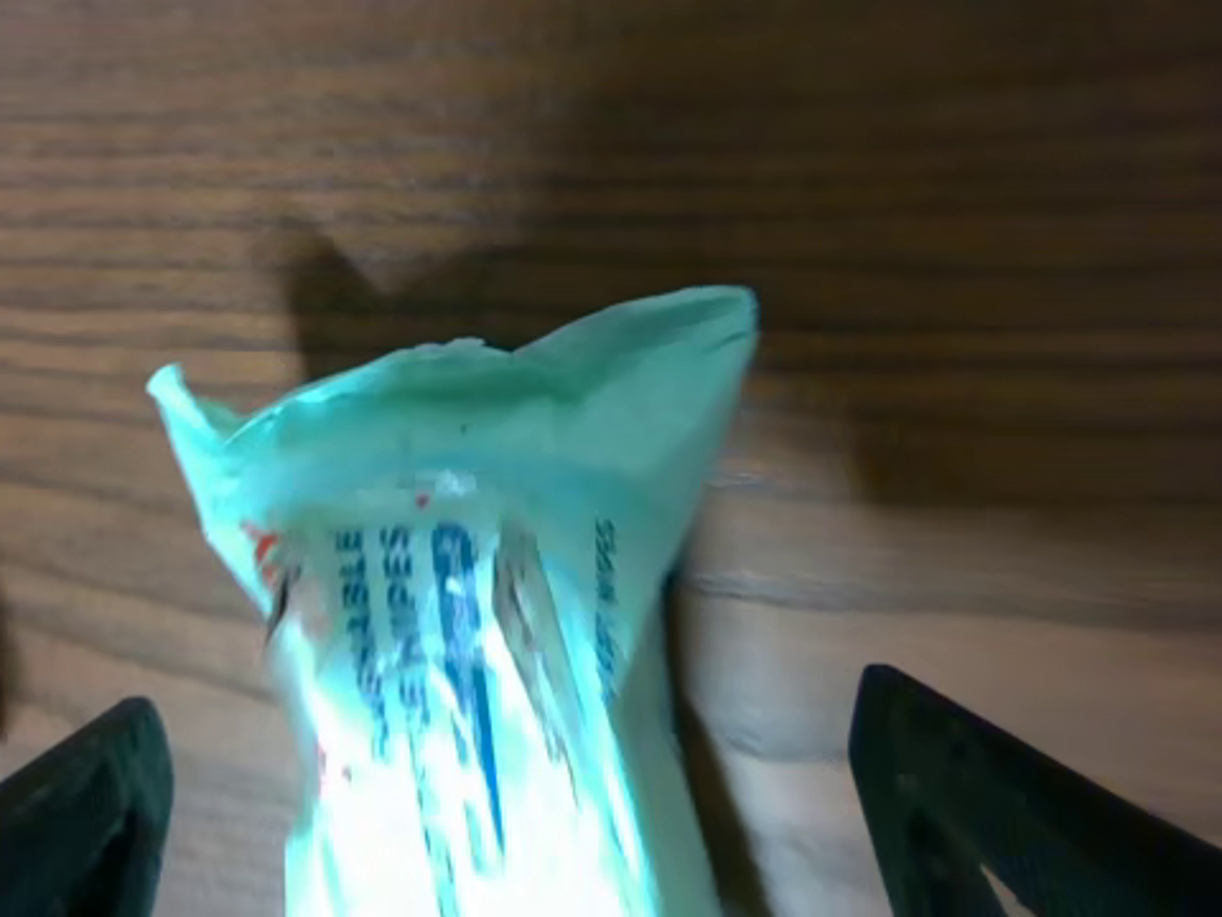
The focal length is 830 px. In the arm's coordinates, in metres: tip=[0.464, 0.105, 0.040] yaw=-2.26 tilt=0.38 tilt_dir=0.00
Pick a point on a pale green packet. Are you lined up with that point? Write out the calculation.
Pale green packet: at (449, 500)
Going straight down, the gripper lands at: (487, 758)
Offset right in the picture: about -0.004 m
Offset up in the picture: about 0.029 m
Picture right, in the arm's axes = (cos(yaw), sin(yaw)) = (cos(-2.26), sin(-2.26)) = (-0.636, -0.772)
Picture up, in the arm's axes = (-sin(yaw), cos(yaw)) = (0.772, -0.636)
Move = offset right * picture right + offset up * picture up = -0.004 * (-0.636, -0.772) + 0.029 * (0.772, -0.636) = (0.025, -0.015) m
Goal = tip + move = (0.464, 0.105) + (0.025, -0.015) = (0.489, 0.090) m
Length of the move = sqrt(0.025^2 + (-0.015)^2) = 0.029 m
Lined up (within 0.02 m)? 0.029 >= 0.02, so no
